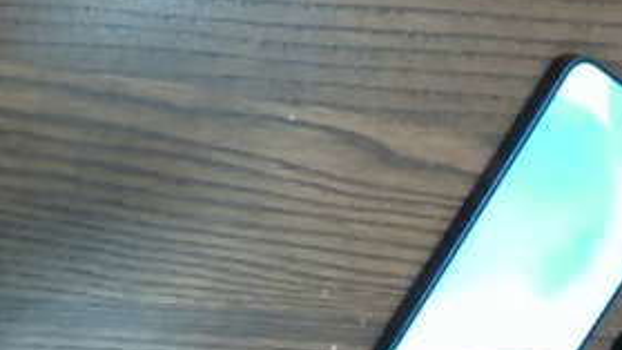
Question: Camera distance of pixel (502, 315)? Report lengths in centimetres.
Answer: approx. 27.7 cm

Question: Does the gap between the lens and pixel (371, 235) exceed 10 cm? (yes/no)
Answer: yes

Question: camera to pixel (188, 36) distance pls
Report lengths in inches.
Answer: approx. 8.4 in

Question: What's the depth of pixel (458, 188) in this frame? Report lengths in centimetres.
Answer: approx. 26.5 cm

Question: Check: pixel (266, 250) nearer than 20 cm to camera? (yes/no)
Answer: no

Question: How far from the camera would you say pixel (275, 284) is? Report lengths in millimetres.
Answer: approx. 249 mm

